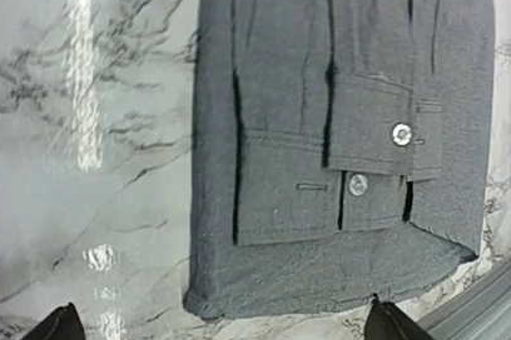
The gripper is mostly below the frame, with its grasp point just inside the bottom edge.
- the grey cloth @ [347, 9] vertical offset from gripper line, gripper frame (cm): up: 5
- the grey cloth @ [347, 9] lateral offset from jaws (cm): right: 7
